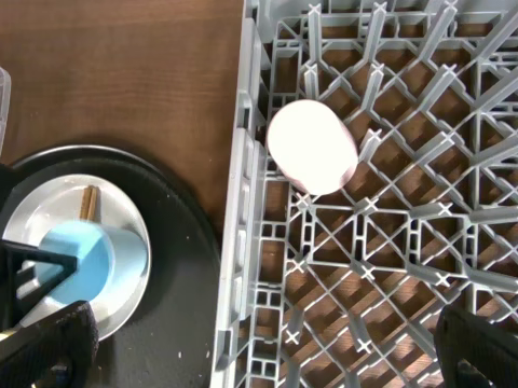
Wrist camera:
In 3D, how far are the fingertips from the pale round plate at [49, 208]? Round it.
=> 40 cm.
